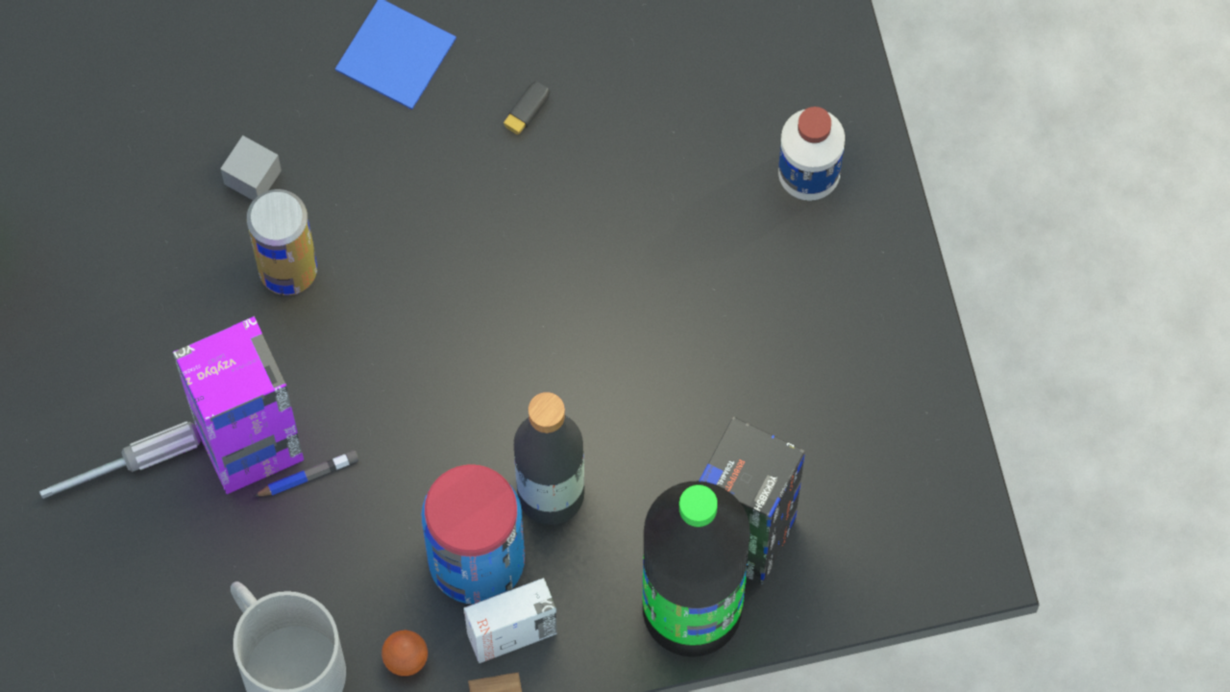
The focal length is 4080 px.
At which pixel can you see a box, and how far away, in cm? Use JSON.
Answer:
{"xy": [511, 620], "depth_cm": 350.0}

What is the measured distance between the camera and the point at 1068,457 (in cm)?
454.2

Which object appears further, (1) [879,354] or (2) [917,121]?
(2) [917,121]

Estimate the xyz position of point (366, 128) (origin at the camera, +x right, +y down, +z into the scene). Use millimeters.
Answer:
(-228, -200, 3745)

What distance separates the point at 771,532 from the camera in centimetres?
346.7

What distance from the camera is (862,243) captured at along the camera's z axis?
3706 millimetres

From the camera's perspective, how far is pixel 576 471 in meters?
3.51

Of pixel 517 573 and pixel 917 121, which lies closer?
pixel 517 573

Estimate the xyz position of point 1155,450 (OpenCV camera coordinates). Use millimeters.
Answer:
(602, 116, 4545)

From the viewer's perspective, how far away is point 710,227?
3712 millimetres

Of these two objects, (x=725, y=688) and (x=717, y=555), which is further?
(x=725, y=688)

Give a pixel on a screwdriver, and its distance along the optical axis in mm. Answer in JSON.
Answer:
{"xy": [139, 455], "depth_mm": 3616}

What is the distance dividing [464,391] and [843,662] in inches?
37.12

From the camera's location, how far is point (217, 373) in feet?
11.31

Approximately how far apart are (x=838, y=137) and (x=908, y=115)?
104.8cm

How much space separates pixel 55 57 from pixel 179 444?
40.6 centimetres

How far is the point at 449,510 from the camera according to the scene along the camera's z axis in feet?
11.35

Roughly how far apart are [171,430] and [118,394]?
6.8 centimetres

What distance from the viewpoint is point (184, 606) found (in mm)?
3592
